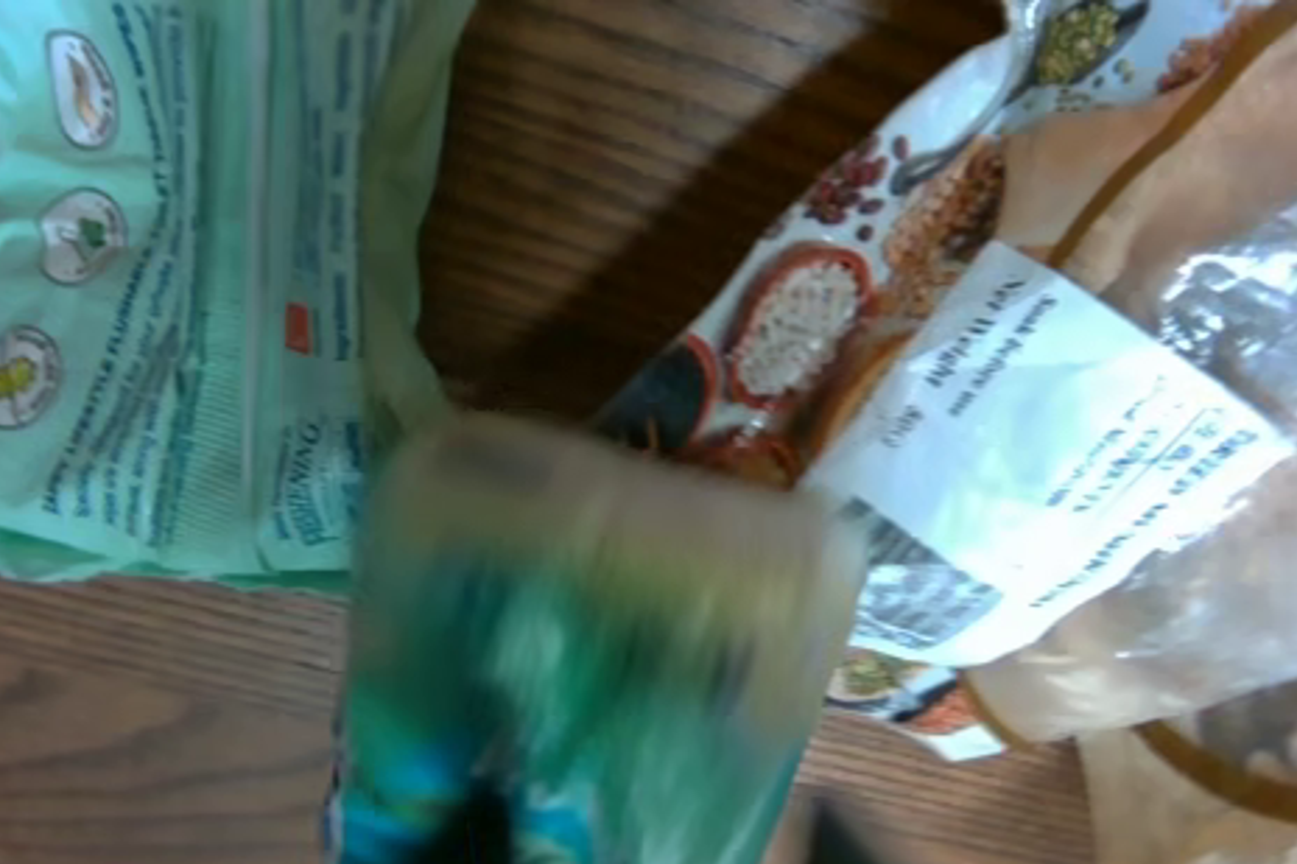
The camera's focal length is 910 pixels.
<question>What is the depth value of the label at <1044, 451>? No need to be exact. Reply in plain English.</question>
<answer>The label at <1044, 451> lies at roughly 4 in from the camera.</answer>
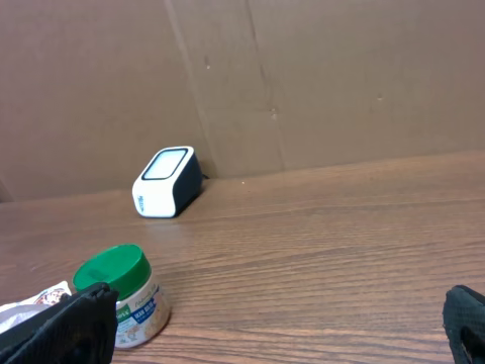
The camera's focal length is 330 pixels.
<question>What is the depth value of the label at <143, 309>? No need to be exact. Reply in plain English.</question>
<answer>The label at <143, 309> lies at roughly 13 in from the camera.</answer>
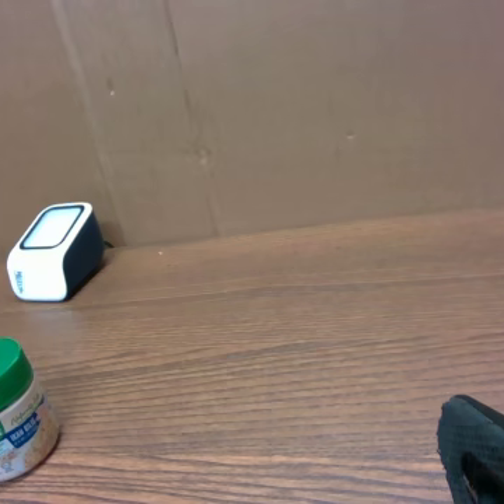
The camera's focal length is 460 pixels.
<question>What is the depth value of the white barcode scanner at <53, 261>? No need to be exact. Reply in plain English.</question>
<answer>The white barcode scanner at <53, 261> lies at roughly 22 in from the camera.</answer>
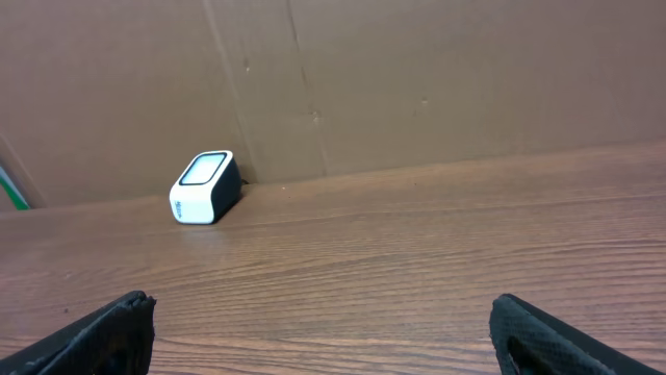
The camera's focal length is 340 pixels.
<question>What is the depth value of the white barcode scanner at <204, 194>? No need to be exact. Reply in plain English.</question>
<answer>The white barcode scanner at <204, 194> lies at roughly 22 in from the camera.</answer>
